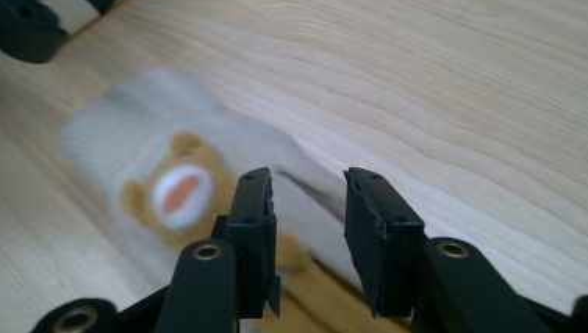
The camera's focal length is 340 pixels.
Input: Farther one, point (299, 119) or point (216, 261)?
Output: Point (299, 119)
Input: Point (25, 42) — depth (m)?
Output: ~0.105 metres
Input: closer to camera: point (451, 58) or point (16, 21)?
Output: Point (16, 21)
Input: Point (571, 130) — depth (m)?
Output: ~0.197 metres
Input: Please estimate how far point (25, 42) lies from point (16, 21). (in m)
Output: ~0.007 metres
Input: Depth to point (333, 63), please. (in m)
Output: ~0.227 metres
